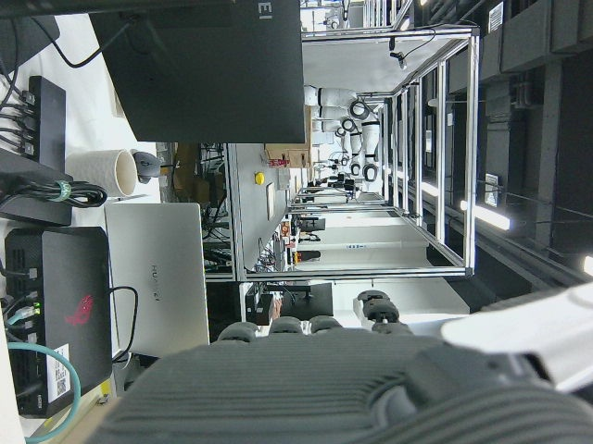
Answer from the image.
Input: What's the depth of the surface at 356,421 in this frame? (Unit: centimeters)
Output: About 8 centimeters.
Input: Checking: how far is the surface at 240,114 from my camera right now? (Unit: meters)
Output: About 0.77 meters.
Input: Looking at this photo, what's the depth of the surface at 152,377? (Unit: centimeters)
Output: About 9 centimeters.
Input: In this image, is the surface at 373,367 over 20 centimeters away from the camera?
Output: No.
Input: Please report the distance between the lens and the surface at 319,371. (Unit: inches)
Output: About 4 inches.
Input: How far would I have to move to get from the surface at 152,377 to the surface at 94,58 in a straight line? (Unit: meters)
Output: About 0.81 meters.
